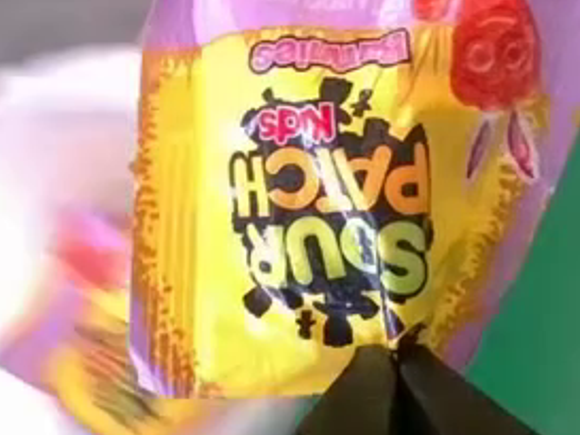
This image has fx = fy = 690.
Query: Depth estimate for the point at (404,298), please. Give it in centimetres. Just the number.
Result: 10.6
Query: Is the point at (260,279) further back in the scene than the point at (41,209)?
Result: Nope.
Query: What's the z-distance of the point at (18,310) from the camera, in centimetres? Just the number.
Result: 25.0
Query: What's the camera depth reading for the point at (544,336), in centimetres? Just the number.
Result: 27.2
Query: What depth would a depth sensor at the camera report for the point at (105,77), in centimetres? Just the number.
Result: 24.3
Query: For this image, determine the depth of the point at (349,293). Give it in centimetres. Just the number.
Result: 10.8
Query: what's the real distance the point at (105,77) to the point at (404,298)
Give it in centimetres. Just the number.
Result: 16.9
